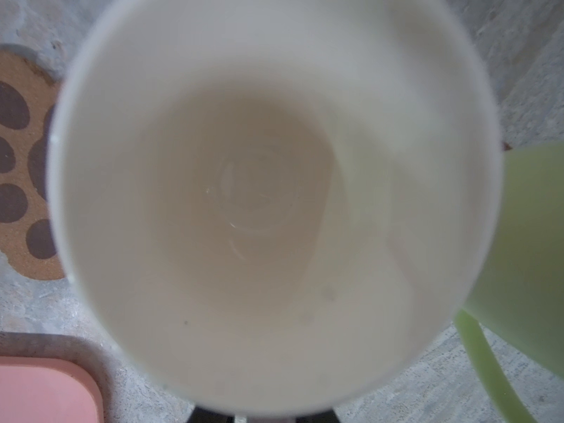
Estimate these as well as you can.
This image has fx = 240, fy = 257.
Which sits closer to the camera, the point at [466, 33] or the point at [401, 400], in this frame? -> The point at [466, 33].
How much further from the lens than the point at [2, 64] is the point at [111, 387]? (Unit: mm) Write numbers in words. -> Forty-two millimetres.
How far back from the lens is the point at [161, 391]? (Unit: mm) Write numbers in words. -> One hundred sixty-five millimetres.
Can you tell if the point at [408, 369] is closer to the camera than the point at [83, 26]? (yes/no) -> No.
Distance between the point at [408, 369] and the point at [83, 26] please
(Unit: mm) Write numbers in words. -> Three hundred six millimetres.
